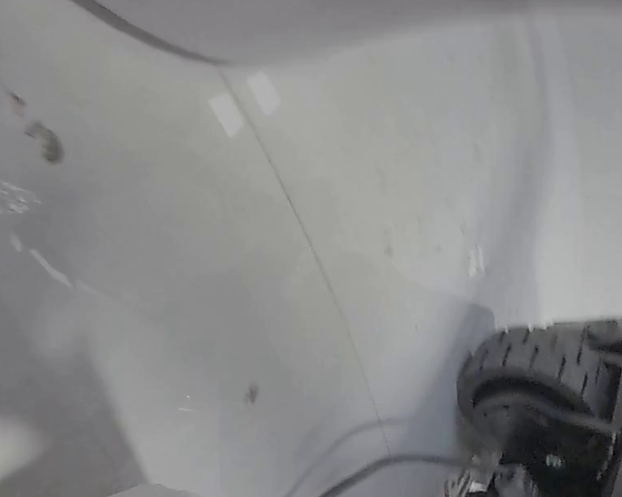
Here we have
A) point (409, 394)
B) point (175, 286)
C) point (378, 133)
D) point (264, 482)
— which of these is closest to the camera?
point (175, 286)

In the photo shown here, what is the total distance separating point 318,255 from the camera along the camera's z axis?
0.717 ft

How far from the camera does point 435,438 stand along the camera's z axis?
386mm

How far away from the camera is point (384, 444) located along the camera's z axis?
29.8 cm

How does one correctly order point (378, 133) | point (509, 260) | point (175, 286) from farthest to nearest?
point (509, 260) → point (378, 133) → point (175, 286)

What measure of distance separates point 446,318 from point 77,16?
339 mm

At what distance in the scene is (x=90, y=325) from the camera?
12.1 centimetres

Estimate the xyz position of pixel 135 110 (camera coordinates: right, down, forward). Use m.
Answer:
(-0.056, -0.050, 0.138)

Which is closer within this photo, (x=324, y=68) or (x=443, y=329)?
(x=324, y=68)

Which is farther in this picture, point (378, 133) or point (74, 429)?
point (378, 133)

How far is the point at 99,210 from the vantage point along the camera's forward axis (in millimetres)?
125

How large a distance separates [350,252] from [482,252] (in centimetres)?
25.5

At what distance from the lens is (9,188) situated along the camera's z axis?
10.2 centimetres

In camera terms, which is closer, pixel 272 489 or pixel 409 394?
pixel 272 489

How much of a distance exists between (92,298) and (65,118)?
0.059 meters

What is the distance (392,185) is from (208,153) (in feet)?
0.485

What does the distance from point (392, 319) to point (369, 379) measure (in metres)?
0.044

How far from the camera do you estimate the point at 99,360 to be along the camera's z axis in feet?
0.402

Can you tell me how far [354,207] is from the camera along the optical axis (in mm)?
245

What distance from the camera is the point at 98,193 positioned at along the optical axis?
0.125m

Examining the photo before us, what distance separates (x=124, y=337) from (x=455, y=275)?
31.6cm

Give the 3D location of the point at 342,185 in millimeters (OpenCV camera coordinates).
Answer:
(17, -33, 236)

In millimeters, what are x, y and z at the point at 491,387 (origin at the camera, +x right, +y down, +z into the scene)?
(165, 111, 367)
